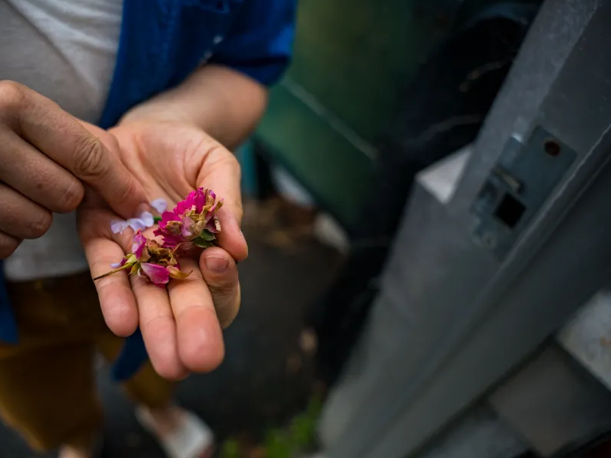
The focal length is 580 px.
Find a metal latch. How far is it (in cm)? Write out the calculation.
Position in the image: (518, 189)
Opposite edges: (482, 245), (553, 137)
Size in the image = √((553 - 482)² + (245 - 137)²) = 129 px
Real size ≈ 11.8 cm
Distance = focal length × real size / size in the image = 580 × 11.8 / 129 = 53.1 cm
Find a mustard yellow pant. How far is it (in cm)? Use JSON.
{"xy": [46, 363], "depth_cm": 78.7}
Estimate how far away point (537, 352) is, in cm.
56.0
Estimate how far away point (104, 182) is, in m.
0.54
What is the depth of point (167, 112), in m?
0.63
